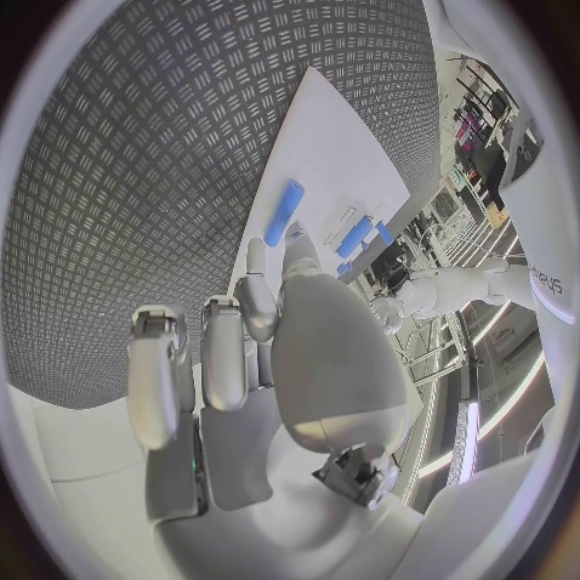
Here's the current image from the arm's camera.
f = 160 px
camera to pixel x=341, y=168 distance pls
Use a full sentence.
In camera coordinates, pixel x=341, y=168 has a depth of 13.8cm.

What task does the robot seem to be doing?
Handling items on a tabletop

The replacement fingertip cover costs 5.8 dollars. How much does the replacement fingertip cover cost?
The replacement fingertip cover costs 5.8 dollars.

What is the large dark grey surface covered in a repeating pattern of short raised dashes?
Textured tread-pattern flooring

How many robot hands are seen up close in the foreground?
One

Compare the depth of pixel x=200, y=276 and the peg at x=285, y=214; which is closer to the camera? Use a full sentence.
Of pixel x=200, y=276 and the peg at x=285, y=214, nearest the camera position is the peg at x=285, y=214.

